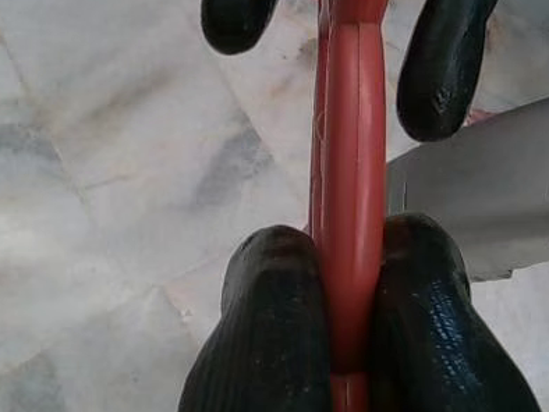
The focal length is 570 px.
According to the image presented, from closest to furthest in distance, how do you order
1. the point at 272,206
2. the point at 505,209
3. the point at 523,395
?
the point at 523,395, the point at 505,209, the point at 272,206

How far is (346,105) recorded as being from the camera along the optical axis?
81 mm

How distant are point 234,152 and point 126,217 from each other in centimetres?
22.5

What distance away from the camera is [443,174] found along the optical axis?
30.6 centimetres

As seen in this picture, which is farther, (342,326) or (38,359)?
(38,359)

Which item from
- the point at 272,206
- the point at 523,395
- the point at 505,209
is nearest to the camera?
the point at 523,395

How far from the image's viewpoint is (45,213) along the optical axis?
2.856 feet

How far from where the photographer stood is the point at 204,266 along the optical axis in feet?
2.942

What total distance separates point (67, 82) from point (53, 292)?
1.223 ft

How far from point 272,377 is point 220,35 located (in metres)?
0.111

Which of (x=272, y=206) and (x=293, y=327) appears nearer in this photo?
(x=293, y=327)

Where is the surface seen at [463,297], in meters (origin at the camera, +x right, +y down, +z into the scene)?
(0.023, 0.011, 0.067)

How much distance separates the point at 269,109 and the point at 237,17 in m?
0.924

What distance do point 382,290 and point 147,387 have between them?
784 millimetres

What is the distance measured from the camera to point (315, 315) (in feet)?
0.218

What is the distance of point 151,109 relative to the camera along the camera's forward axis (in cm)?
99.5

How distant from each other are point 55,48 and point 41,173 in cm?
24.7

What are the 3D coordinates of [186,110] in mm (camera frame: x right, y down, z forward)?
(-156, -169, 1013)

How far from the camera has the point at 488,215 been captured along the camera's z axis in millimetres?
287

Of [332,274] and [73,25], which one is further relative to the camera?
[73,25]

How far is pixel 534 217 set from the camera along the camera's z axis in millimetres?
272

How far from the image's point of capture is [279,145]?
3.389ft

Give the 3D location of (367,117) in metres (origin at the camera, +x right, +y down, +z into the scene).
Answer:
(0.013, -0.012, 0.080)
